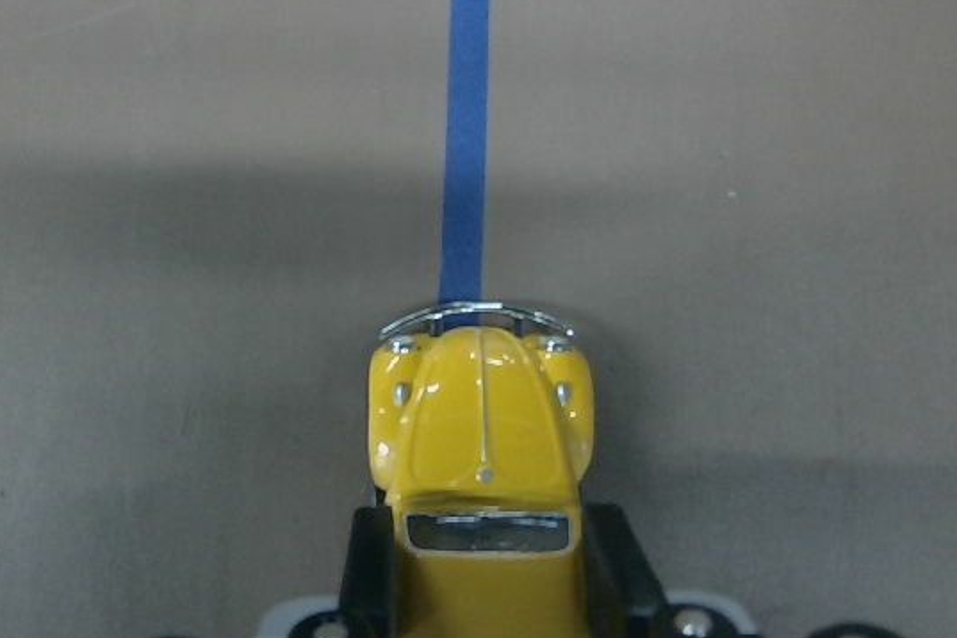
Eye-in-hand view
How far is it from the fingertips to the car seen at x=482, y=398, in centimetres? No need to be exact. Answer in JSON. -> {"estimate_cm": 4}
